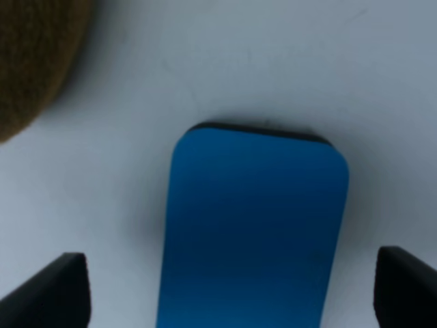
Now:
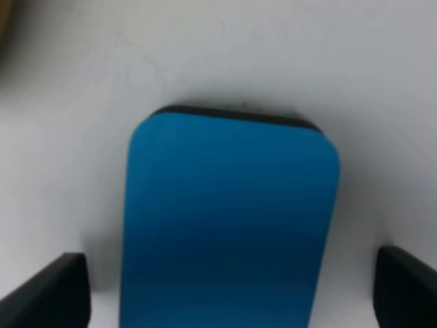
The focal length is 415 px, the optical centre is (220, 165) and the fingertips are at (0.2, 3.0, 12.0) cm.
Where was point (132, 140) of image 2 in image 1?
[174, 152]
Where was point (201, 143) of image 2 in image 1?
[231, 154]
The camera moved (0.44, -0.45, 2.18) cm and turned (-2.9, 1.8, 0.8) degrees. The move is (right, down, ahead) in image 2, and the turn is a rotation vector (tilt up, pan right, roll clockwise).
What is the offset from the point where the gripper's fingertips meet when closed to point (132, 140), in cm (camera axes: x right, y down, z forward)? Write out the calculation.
Match in image 1: (174, 152)
Lens distortion: small
Corrected for the turn = (174, 152) rotated by (2.9, -1.8, -0.8) degrees = (160, 132)
Disparity in x = 160 - 132 = 28 px
Pixels from centre = 160 - 220 = -60 px
Depth = (focal length * move right - pixels from centre * move ahead) / disparity = (415 * 0.44 - (-60) * 2.18) / 28 = (182.6 - (-130.8)) / 28 = 313.4 / 28 = 11.2 cm
Right of the camera = (x - centre x) * depth / focal length = (132 - 220) * 11.2 / 415 = -2.4 cm
Down from the camera = (y - centre y) * depth / focal length = (140 - 165) * 11.2 / 415 = -0.7 cm
Offset = (right, down, depth) - fingertips = (-2.4, -0.7, 11.2) - (0.2, 3.0, 12.0) = (-2.6, -3.7, -0.8) cm
Would the fingertips close on that exact spot? no
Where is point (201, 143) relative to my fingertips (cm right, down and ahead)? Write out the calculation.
Match in image 1: (231, 154)
Lens distortion: small
Corrected for the turn = (231, 154) rotated by (2.9, -1.8, -0.8) degrees = (218, 133)
Disparity in x = 218 - 201 = 17 px
Pixels from centre = 218 - 220 = -2 px
Depth = (focal length * move right - pixels from centre * move ahead) / disparity = (415 * 0.44 - (-2) * 2.18) / 17 = (182.6 - (-4.36)) / 17 = 186.96 / 17 = 11.0 cm
Right of the camera = (x - centre x) * depth / focal length = (201 - 220) * 11.0 / 415 = -0.5 cm
Down from the camera = (y - centre y) * depth / focal length = (143 - 165) * 11.0 / 415 = -0.6 cm
Offset = (right, down, depth) - fingertips = (-0.5, -0.6, 11.0) - (0.2, 3.0, 12.0) = (-0.7, -3.6, -1.0) cm
Would the fingertips close on that exact spot? no
